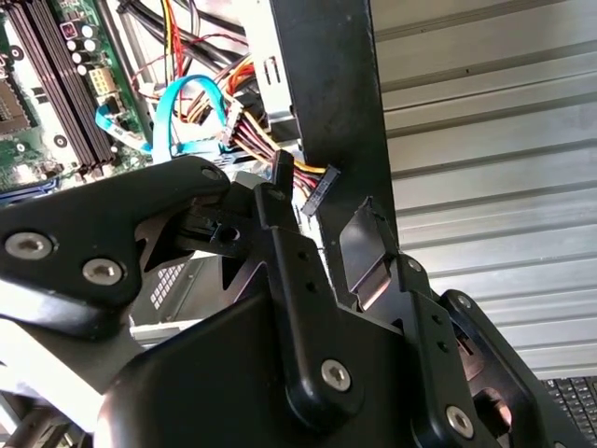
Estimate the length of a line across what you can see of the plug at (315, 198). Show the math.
Actual size ≈ 2.4 cm
Edges: (305, 215), (335, 168)
Apparent size = √((335 - 305)² + (215 - 168)²) = 56 px
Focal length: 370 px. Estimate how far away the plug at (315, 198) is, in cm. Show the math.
Distance from the camera = focal length × actual size / apparent size = 370 × 2.4 / 56 = 15.9 cm
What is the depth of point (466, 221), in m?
0.36
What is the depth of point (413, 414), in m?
0.07
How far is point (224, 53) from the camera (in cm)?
24.4
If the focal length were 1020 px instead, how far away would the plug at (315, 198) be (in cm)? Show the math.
Distance from the camera = focal length × actual size / apparent size = 1020 × 2.4 / 56 = 43.7 cm
